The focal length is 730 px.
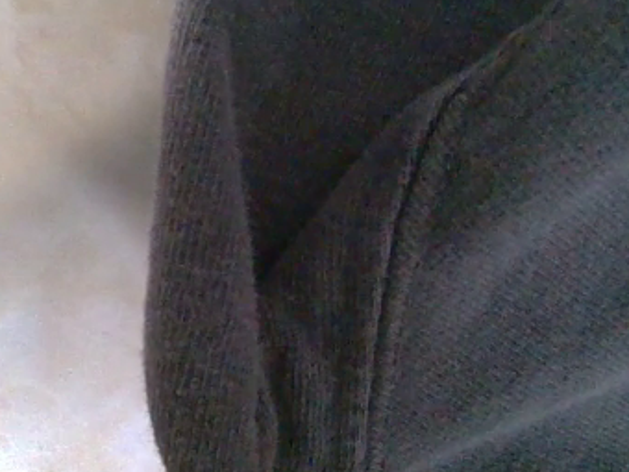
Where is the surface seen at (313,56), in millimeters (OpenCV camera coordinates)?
(0, -35, 144)

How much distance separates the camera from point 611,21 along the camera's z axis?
0.147 m

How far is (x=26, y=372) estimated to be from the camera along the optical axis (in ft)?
0.444

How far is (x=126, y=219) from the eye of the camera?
5.45 inches

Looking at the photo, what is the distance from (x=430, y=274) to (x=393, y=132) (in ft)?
0.097

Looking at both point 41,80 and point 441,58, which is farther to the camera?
point 441,58

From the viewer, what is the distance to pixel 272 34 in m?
0.138

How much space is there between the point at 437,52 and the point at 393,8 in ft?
0.044

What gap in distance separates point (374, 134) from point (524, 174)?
0.031 meters

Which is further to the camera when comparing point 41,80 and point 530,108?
point 530,108

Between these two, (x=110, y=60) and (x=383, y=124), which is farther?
(x=383, y=124)

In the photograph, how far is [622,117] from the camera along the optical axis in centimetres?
14.7

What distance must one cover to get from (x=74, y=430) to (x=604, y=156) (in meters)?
0.119

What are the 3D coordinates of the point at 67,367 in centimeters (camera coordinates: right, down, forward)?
(-4.9, 2.6, 13.9)

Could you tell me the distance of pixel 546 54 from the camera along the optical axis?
0.495 ft

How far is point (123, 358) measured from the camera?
14.5cm

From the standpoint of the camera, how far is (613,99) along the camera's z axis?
0.481ft
